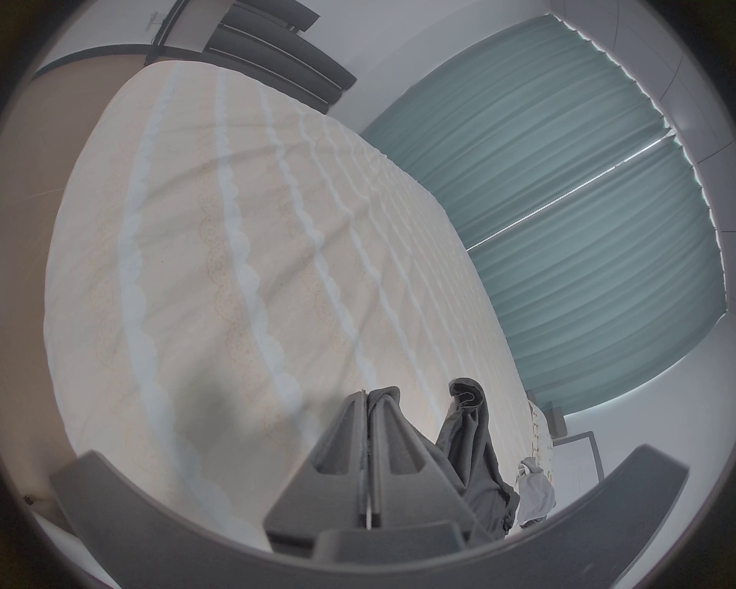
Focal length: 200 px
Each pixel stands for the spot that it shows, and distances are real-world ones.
How far does point (270, 366) sit from point (505, 295)? No need to be exact. Don't use digits. -> One hundred sixty-eight centimetres.
How far does point (502, 391) sit from point (438, 119)? No need to be exact. Don't use digits. -> Two hundred five centimetres.
How far does point (419, 194) sit from point (475, 422)? No need to be exact. Don't use digits. -> Seventy-nine centimetres.
